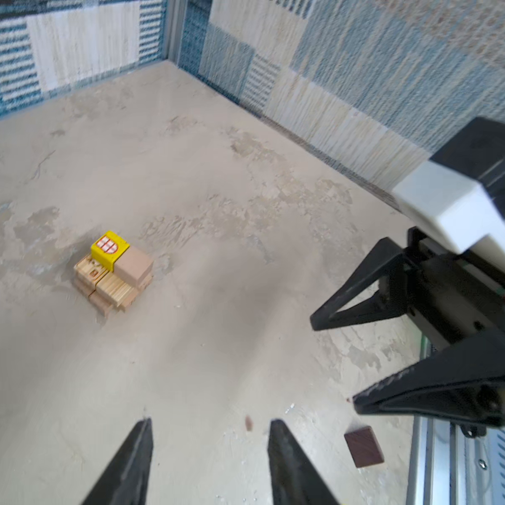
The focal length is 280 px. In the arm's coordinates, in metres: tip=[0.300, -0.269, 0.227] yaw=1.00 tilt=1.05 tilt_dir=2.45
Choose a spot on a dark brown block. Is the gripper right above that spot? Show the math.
Dark brown block: at (363, 446)
Going straight down, the gripper lands at: (158, 429)
Error right in the picture ≈ 0.222 m
Error up in the picture ≈ -0.015 m
Picture right, in the arm's axes = (cos(yaw), sin(yaw)) = (cos(1.00), sin(1.00)) = (0.540, 0.841)
Picture up, in the arm's axes = (-sin(yaw), cos(yaw)) = (-0.841, 0.540)
Move = error right × picture right + error up × picture up = 0.222 × (0.540, 0.841) + (-0.015) × (-0.841, 0.540) = (0.132, 0.179) m
Target = tip + move = (0.300, -0.269) + (0.132, 0.179) = (0.432, -0.090) m
Distance to move = √(0.132² + 0.179²) = 0.222 m
Lined up (within 0.02 m)? 0.222 ≥ 0.02, so no
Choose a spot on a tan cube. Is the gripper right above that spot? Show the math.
Tan cube: at (134, 267)
Going straight down, the gripper lands at: (158, 429)
Error right in the picture ≈ -0.040 m
Error up in the picture ≈ 0.133 m
Picture right, in the arm's axes = (cos(yaw), sin(yaw)) = (cos(1.00), sin(1.00)) = (0.540, 0.841)
Picture up, in the arm's axes = (-sin(yaw), cos(yaw)) = (-0.841, 0.540)
Move = error right × picture right + error up × picture up = -0.040 × (0.540, 0.841) + 0.133 × (-0.841, 0.540) = (-0.133, 0.038) m
Target = tip + move = (0.300, -0.269) + (-0.133, 0.038) = (0.167, -0.231) m
Distance to move = √((-0.133)² + 0.038²) = 0.138 m
Lined up (within 0.02 m)? 0.138 ≥ 0.02, so no
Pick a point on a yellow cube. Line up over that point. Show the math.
Yellow cube: at (109, 249)
Going straight down, the gripper lands at: (158, 429)
Error right in the picture ≈ -0.068 m
Error up in the picture ≈ 0.149 m
Picture right, in the arm's axes = (cos(yaw), sin(yaw)) = (cos(1.00), sin(1.00)) = (0.540, 0.841)
Picture up, in the arm's axes = (-sin(yaw), cos(yaw)) = (-0.841, 0.540)
Move = error right × picture right + error up × picture up = -0.068 × (0.540, 0.841) + 0.149 × (-0.841, 0.540) = (-0.162, 0.023) m
Target = tip + move = (0.300, -0.269) + (-0.162, 0.023) = (0.138, -0.246) m
Distance to move = √((-0.162)² + 0.023²) = 0.164 m
Lined up to begin with (within 0.02 m)? 0.164 ≥ 0.02, so no
